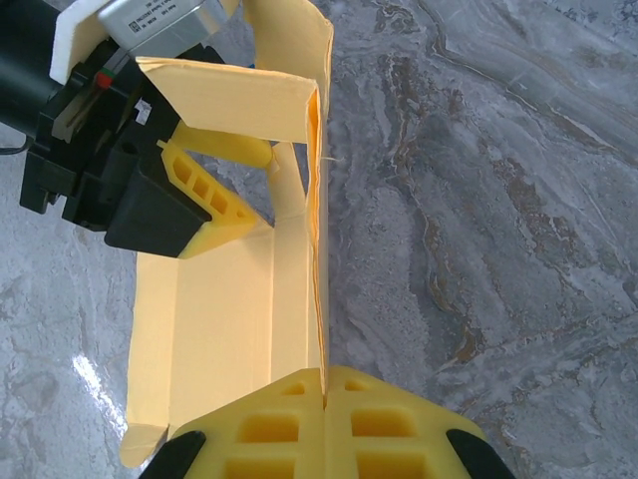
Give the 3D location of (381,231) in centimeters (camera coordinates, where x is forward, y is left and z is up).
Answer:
(34.9, -5.4, 0.8)

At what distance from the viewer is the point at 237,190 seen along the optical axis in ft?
1.217

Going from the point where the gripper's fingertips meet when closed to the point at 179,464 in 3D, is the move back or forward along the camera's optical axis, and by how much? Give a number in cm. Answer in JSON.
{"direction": "back", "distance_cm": 3.8}

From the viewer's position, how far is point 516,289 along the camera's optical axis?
12.75 inches

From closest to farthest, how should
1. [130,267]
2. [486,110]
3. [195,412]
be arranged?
1. [195,412]
2. [130,267]
3. [486,110]

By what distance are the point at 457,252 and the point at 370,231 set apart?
77 millimetres

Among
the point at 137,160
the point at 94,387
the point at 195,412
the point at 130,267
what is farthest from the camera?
the point at 130,267

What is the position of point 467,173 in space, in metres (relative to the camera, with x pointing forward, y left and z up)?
(0.364, -0.138, 0.063)

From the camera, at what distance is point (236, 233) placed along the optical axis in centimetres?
20.0

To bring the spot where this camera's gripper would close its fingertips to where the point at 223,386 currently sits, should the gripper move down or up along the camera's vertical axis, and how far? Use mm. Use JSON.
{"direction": "down", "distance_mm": 49}

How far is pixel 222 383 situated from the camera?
0.225 metres

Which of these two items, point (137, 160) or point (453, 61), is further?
point (453, 61)

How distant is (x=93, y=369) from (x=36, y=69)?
0.251 metres

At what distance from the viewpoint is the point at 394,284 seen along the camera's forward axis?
0.331 meters

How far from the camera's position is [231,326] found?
22.7 cm

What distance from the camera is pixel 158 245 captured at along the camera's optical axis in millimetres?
185

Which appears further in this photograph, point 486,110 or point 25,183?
point 486,110

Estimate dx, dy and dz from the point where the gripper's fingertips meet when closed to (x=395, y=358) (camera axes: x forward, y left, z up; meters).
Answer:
(0.217, -0.059, -0.059)

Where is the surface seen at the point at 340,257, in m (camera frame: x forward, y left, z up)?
(0.342, -0.018, -0.016)

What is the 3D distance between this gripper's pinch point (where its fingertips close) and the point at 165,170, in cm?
11.6

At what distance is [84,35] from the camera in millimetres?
147

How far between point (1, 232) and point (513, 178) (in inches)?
19.17

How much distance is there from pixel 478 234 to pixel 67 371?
1.209ft

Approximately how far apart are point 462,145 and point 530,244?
0.113 m

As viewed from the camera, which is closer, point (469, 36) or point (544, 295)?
point (544, 295)

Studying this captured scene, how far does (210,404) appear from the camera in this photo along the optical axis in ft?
0.737

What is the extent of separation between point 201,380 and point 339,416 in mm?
184
